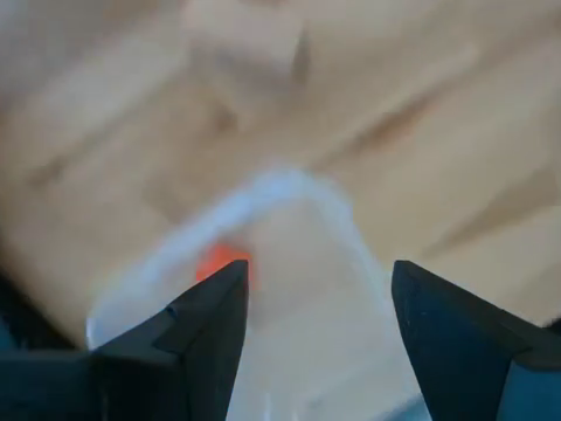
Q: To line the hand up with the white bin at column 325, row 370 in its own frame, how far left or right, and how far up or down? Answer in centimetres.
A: The gripper should go 1.6 centimetres right and 16.5 centimetres down.
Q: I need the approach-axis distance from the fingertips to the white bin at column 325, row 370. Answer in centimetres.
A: 14.5 centimetres from the fingertips.
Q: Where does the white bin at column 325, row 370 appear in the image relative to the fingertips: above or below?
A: The white bin at column 325, row 370 appears below the fingertips in the image.
